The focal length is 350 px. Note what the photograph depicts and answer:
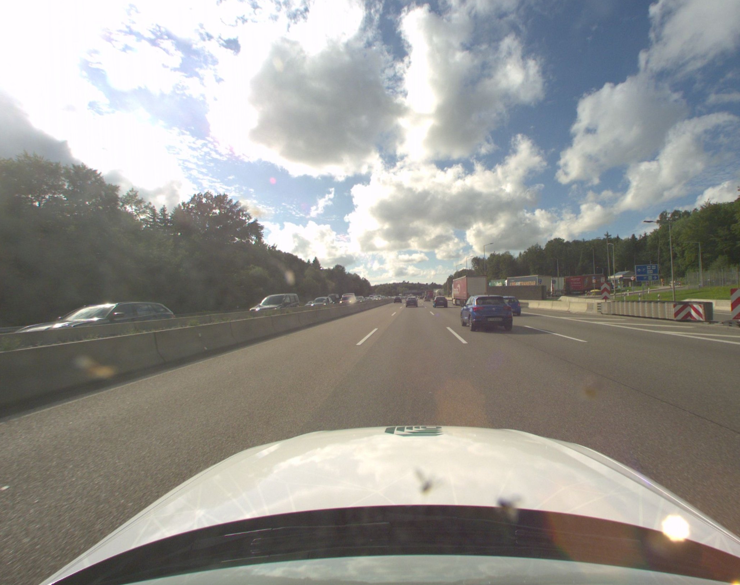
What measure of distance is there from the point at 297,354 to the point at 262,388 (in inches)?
147

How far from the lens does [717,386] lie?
481cm

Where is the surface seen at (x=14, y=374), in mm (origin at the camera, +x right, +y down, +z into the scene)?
(-5516, 1272, 6152)

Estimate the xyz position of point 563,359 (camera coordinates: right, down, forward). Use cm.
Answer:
(441, 151, 740)

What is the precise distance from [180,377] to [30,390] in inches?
81.7

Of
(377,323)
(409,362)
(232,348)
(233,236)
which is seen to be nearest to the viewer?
(409,362)

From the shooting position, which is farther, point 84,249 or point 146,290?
point 146,290

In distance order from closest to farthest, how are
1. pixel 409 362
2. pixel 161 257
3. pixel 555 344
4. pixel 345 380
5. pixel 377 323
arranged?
pixel 345 380 < pixel 409 362 < pixel 555 344 < pixel 377 323 < pixel 161 257

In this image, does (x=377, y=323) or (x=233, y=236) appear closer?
(x=377, y=323)

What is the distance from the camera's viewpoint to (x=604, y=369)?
6374 mm

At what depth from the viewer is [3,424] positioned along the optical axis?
505 centimetres

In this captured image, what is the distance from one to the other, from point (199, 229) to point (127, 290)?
19232 mm

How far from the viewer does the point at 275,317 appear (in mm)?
16393

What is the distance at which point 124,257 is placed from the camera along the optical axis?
171ft

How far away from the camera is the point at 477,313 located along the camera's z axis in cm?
1285

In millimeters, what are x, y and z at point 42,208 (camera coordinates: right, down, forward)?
(-40505, -10358, 48754)

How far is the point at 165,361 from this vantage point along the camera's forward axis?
9.15 m

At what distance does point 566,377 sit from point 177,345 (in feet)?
30.8

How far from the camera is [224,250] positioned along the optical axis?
69.2m

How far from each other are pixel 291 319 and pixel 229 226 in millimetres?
55612

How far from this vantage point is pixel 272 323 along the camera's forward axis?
52.5ft

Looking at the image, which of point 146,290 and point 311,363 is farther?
point 146,290

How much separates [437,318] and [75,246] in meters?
46.4
